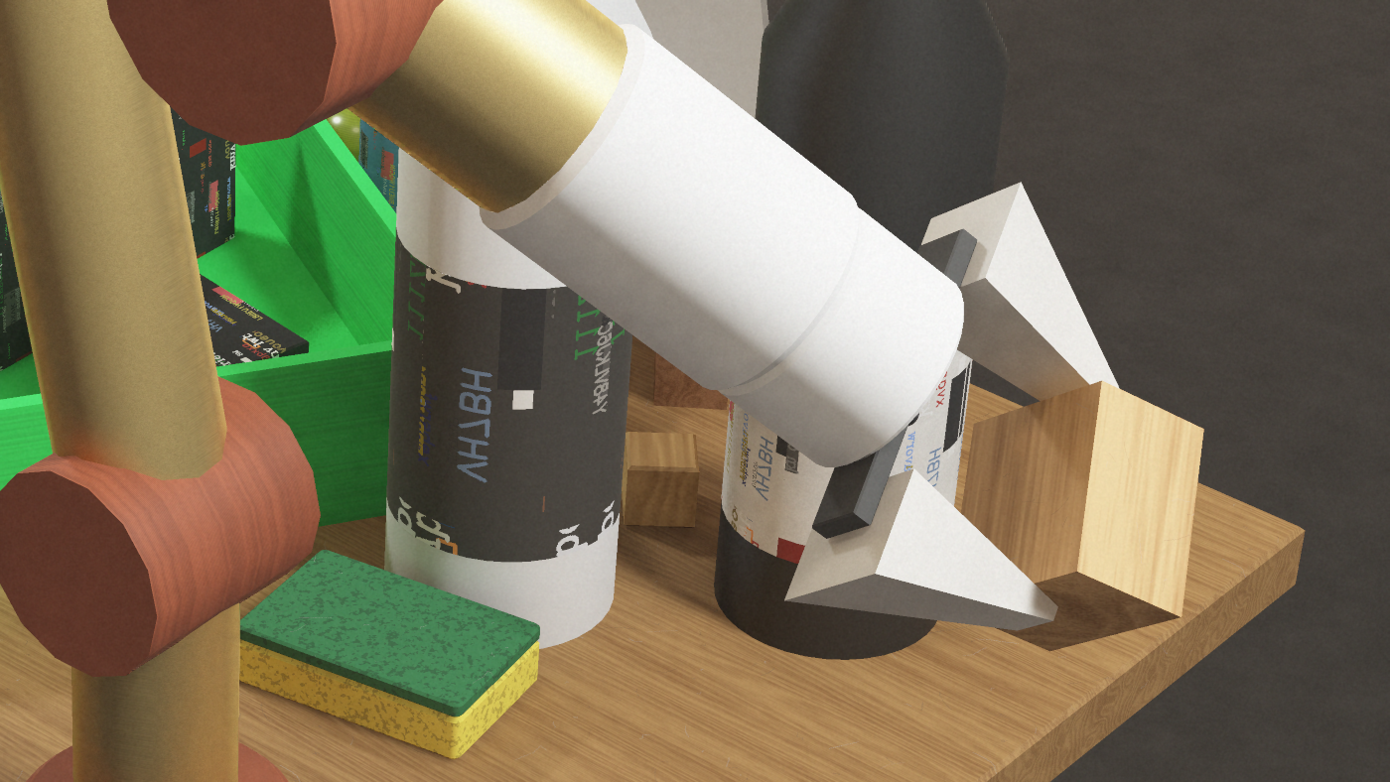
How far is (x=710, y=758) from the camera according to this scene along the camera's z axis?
1.357 meters

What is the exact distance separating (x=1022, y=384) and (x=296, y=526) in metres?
0.303

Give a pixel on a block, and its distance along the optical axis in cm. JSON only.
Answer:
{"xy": [659, 479], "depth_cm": 147.5}

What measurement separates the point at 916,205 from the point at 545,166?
45.3 centimetres

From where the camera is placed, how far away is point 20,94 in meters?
1.118

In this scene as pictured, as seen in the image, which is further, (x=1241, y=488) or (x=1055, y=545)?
(x=1241, y=488)

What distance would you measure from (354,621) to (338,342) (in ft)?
0.791

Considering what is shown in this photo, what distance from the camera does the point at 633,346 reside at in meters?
1.608

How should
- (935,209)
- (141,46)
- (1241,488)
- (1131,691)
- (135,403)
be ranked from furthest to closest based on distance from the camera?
(1241,488), (1131,691), (935,209), (135,403), (141,46)

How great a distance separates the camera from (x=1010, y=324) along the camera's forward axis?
0.968m

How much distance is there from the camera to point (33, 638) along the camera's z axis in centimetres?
139.2

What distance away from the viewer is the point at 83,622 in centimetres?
117.8

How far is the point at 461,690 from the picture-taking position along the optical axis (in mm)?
1339

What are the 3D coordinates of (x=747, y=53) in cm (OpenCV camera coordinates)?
(4.0, -25.8, 287.8)

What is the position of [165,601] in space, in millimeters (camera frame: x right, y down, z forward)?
(-162, 65, 1157)

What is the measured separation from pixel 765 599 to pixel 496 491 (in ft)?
0.379

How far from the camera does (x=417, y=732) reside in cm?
134.5

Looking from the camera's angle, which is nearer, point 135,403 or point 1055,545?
point 1055,545
